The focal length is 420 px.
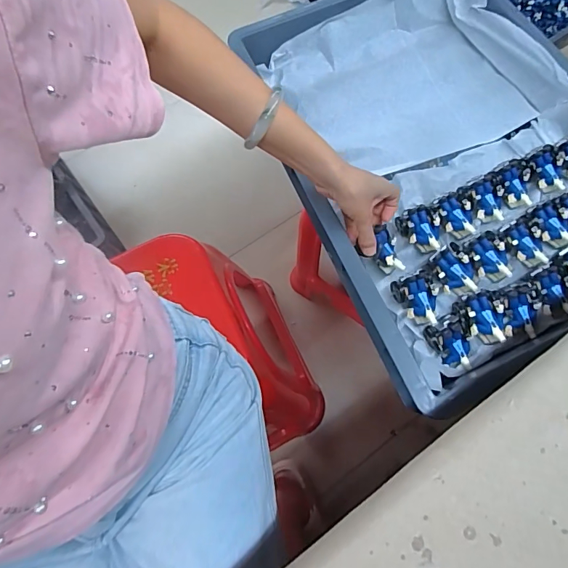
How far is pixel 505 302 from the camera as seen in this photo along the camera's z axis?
19.31 inches

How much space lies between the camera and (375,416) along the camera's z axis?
0.979m

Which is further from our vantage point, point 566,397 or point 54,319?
point 566,397

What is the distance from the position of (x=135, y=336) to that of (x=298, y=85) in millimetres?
485

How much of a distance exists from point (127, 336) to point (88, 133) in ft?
0.621

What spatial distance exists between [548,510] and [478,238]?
32.3cm

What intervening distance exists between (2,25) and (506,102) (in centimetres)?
64.8

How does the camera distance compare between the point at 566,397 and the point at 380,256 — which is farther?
the point at 380,256

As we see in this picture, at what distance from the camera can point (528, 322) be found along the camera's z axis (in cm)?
48.9

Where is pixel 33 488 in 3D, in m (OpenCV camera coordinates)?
(-0.157, 0.126, 0.302)

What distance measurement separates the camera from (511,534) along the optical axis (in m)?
0.286

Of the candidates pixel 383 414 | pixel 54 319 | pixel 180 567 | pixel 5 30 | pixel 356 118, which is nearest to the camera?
pixel 5 30

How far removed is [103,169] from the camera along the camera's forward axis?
1.318m

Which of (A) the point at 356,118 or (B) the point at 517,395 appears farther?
(A) the point at 356,118

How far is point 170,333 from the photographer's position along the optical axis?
1.395 feet

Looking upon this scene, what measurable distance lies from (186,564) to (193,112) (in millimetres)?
1216

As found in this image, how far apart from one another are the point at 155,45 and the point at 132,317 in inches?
8.70

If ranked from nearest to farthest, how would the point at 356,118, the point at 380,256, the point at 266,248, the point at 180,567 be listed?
the point at 180,567 → the point at 380,256 → the point at 356,118 → the point at 266,248

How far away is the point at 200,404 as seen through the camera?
457 millimetres

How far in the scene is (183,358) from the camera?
44.0 cm

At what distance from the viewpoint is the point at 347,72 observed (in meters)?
0.645

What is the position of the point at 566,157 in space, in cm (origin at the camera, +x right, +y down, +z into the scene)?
(39.6, -17.7, 52.9)

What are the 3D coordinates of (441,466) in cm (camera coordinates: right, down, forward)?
(11.2, 12.5, 30.4)
